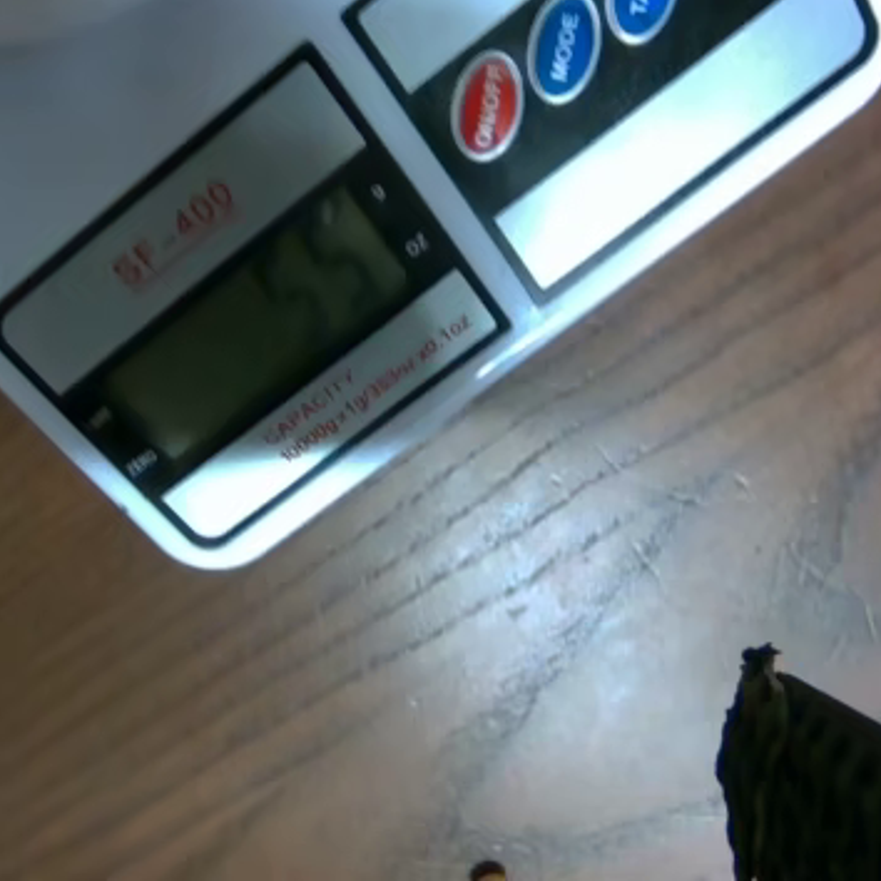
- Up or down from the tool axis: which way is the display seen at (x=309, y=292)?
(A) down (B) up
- B
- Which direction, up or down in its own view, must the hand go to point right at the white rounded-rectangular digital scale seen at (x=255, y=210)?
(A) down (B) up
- B
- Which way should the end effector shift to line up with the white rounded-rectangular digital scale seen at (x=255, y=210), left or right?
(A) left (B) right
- A
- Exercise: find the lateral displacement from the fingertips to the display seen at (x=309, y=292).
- 0.6 cm to the left
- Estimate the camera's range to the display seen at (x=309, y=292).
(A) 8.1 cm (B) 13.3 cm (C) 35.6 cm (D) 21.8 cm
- B
